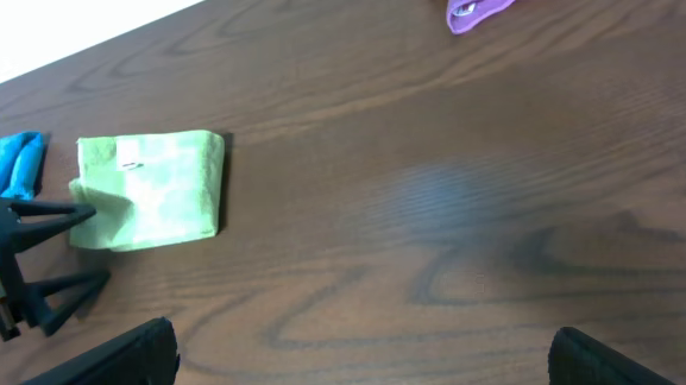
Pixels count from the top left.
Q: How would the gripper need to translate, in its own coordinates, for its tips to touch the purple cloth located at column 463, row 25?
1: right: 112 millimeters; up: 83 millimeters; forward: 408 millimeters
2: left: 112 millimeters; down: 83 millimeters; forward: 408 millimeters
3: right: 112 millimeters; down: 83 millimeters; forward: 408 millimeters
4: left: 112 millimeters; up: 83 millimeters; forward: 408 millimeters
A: 1
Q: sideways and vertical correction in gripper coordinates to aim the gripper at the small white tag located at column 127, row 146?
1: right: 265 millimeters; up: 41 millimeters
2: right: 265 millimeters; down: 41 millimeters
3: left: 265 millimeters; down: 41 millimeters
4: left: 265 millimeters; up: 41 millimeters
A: 3
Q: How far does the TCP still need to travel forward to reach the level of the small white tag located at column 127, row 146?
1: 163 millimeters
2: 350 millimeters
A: 2
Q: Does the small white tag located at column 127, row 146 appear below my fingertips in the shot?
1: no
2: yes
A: 1
